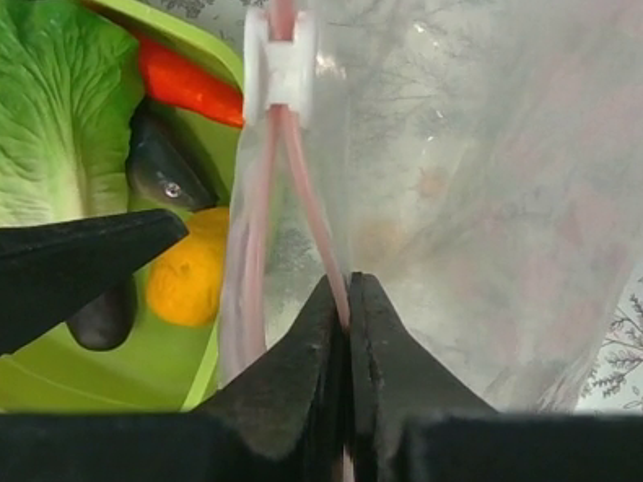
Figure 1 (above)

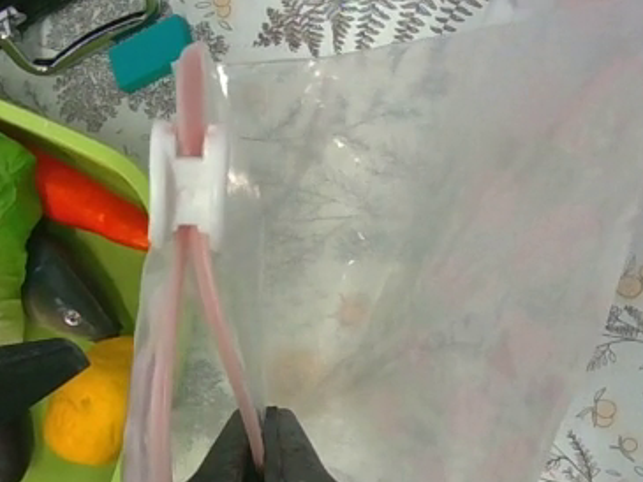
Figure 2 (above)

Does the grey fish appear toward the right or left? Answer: Left
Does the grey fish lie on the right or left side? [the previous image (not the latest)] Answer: Left
